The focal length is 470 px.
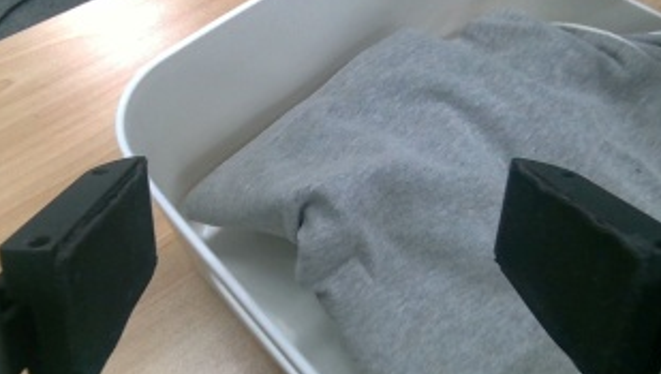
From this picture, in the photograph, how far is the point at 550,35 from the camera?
24.5 centimetres

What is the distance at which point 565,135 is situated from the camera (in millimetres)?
212

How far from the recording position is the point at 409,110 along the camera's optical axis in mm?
211

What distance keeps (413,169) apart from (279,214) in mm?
57

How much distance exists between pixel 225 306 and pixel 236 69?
0.357ft

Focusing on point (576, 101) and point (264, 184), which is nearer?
point (264, 184)

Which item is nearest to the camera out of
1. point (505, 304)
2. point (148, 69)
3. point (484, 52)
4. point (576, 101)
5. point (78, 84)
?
point (148, 69)

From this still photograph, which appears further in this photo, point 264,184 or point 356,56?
point 356,56

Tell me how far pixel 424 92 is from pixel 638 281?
0.156 metres

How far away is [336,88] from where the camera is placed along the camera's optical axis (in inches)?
8.70

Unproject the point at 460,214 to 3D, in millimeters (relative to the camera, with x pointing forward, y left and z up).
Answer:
(190, -52, -11)

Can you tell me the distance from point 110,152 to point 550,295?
23.9cm

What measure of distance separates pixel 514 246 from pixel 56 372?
0.089m

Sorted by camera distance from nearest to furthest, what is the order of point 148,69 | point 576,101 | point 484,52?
point 148,69, point 576,101, point 484,52

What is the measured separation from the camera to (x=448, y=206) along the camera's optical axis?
0.189 m

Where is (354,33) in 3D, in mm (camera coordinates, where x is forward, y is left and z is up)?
(246, -12, 81)

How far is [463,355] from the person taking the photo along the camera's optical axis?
177mm

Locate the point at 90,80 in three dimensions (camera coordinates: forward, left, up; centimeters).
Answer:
(28.4, 15.2, 6.8)

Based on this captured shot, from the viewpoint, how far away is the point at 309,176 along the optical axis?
7.05 inches

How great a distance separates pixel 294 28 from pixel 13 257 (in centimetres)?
17.3

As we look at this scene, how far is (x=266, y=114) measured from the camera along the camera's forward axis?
0.229m

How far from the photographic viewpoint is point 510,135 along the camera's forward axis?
0.209m

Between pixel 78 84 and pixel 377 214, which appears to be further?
pixel 78 84
